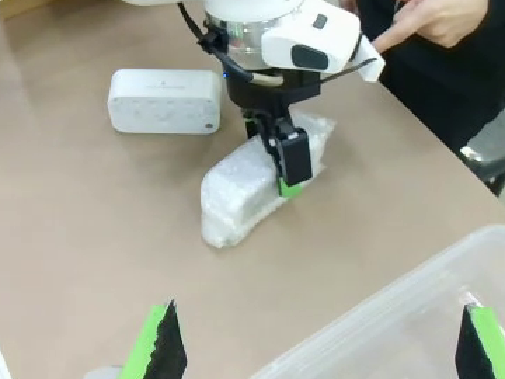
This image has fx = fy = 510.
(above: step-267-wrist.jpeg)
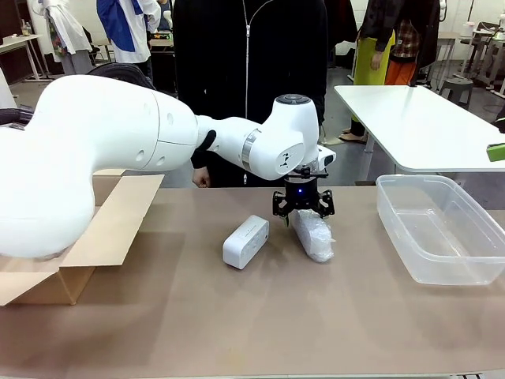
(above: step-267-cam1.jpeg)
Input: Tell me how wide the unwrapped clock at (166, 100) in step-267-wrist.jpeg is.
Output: Around 0.080 meters
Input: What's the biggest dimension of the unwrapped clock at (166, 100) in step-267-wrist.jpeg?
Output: Around 0.136 meters
